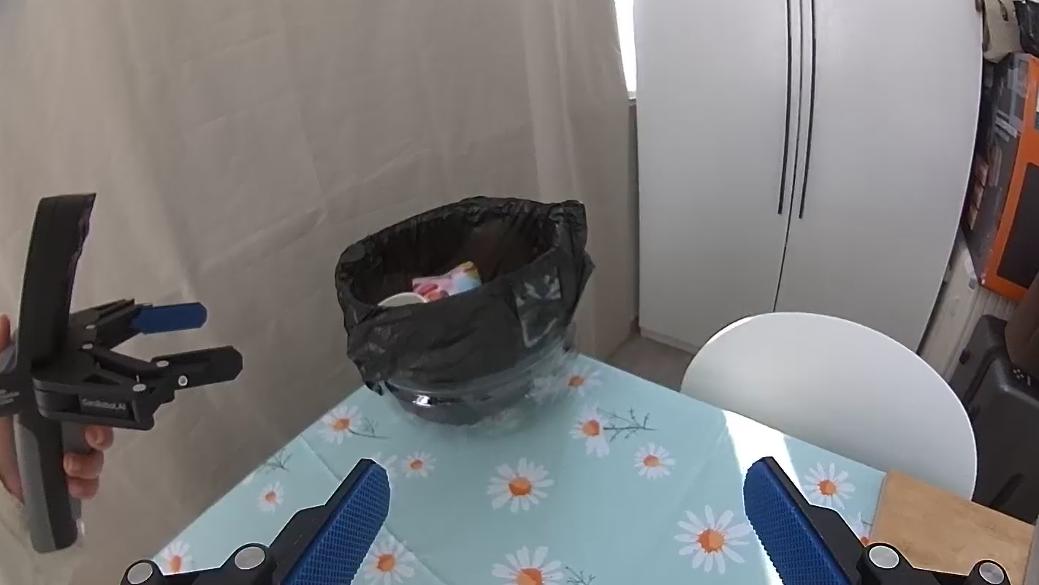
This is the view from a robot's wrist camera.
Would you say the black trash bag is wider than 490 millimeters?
No
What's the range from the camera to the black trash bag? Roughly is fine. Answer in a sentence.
The black trash bag has a depth from the camera of 356 millimeters.
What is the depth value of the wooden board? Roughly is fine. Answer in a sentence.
The distance from the camera to the wooden board is 285 millimeters.
